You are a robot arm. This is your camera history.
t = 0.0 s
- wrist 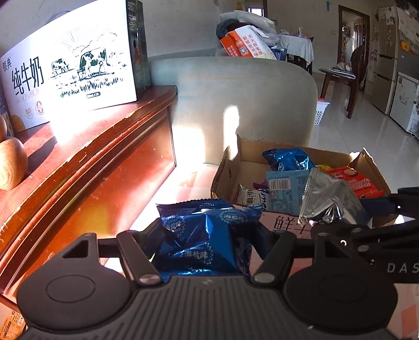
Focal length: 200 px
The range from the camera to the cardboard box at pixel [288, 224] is 23.6 cm.
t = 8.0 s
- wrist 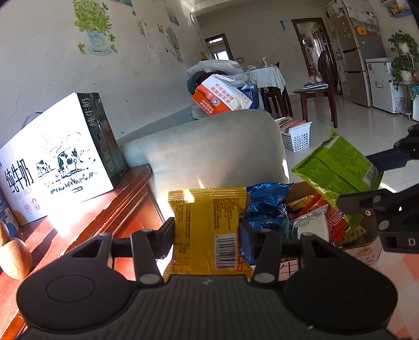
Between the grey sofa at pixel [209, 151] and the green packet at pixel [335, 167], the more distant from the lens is the grey sofa.
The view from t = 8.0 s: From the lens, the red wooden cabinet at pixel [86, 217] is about 25.7 cm away.
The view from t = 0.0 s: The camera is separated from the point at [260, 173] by 38.9 cm.
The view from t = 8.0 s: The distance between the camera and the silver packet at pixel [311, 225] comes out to 23.8 cm.
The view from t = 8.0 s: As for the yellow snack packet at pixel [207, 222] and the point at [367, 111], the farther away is the point at [367, 111].
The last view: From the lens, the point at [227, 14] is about 334.5 cm away.
